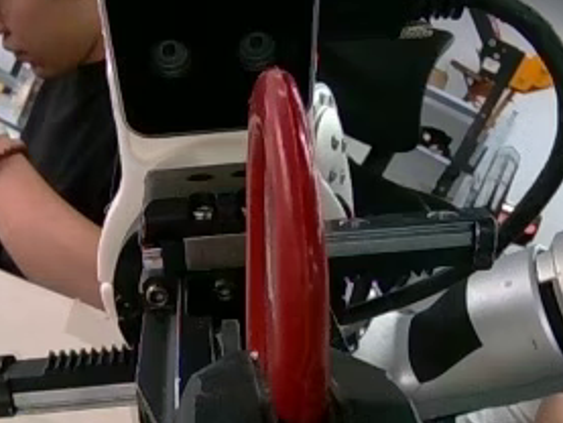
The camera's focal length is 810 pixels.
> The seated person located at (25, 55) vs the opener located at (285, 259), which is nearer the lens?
opener
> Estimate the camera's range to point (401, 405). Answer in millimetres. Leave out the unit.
75
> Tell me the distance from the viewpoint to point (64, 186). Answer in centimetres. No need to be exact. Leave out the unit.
87
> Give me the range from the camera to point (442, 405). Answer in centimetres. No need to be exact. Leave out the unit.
38
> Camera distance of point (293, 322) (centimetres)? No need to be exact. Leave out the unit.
7
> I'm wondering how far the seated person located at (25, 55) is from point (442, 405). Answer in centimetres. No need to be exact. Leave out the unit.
63
